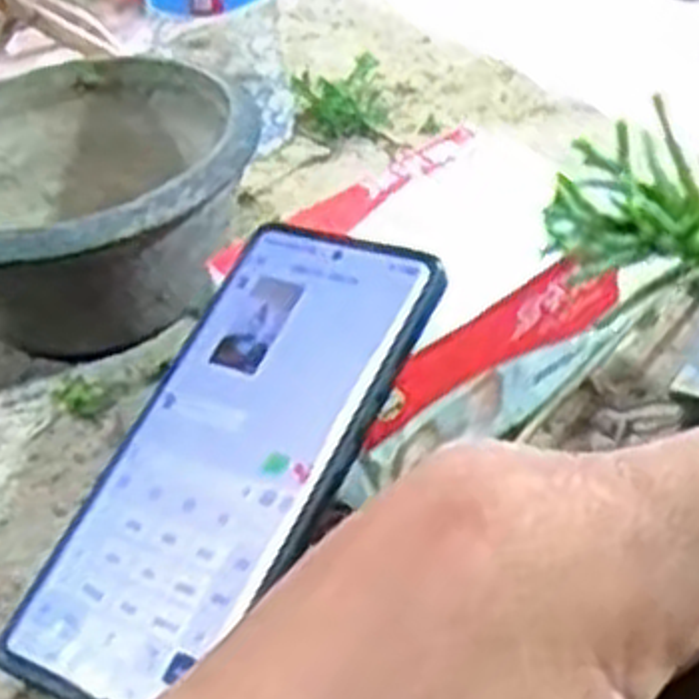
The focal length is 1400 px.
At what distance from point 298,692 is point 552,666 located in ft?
0.10

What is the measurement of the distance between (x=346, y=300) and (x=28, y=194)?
223 mm

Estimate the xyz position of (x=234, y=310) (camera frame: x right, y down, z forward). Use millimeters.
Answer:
(-38, -13, 461)

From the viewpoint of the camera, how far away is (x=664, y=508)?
6.24 inches

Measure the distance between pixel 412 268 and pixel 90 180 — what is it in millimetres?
230

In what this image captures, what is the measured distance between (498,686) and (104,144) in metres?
0.50

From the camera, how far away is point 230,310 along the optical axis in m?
0.46

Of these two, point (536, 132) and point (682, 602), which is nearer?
point (682, 602)

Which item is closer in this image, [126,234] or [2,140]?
[126,234]

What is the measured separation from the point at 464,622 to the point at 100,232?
1.188 feet

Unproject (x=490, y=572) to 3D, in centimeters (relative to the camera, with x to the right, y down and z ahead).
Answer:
(1.5, 2.4, 15.7)

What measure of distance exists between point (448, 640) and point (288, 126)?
0.54 metres

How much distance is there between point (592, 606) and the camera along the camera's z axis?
6.09 inches

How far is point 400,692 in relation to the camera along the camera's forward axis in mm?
155

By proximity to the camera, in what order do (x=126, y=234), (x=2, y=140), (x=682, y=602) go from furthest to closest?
(x=2, y=140), (x=126, y=234), (x=682, y=602)

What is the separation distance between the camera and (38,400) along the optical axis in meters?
0.55

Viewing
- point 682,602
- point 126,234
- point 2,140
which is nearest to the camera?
point 682,602

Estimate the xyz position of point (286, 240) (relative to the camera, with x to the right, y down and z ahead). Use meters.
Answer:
(-0.021, -0.037, 0.472)

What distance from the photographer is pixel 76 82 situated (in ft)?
2.01

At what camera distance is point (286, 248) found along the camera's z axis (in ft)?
1.53

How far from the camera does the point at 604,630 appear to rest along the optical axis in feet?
0.51

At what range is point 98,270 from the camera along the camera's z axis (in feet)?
1.68

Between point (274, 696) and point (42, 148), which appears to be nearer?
point (274, 696)
